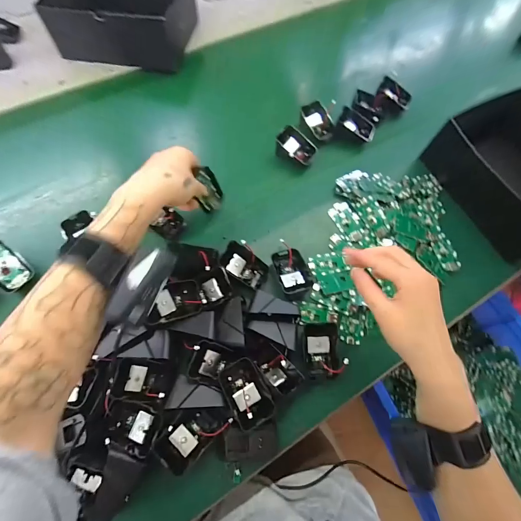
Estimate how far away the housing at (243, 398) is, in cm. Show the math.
Edges: (232, 362), (262, 424)
Real span ~ 7.8 cm
Apparent span = sqrt((262 - 232)**2 + (424 - 362)**2) = 69 px
Focal length ~ 300 px
Distance from the camera = focal length * real span / apparent span = 300 * 7.8 / 69 = 33.9 cm
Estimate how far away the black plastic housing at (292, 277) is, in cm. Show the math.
Edges: (284, 249), (302, 298)
Real span ~ 7.1 cm
Apparent span = sqrt((302 - 284)**2 + (298 - 249)**2) = 52 px
Distance from the camera = focal length * real span / apparent span = 300 * 7.1 / 52 = 41.0 cm
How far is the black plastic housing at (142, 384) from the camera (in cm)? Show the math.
Edges: (115, 373), (172, 387)
Real span ~ 6.7 cm
Apparent span = sqrt((172 - 115)**2 + (387 - 373)**2) = 59 px
Distance from the camera = focal length * real span / apparent span = 300 * 6.7 / 59 = 34.1 cm
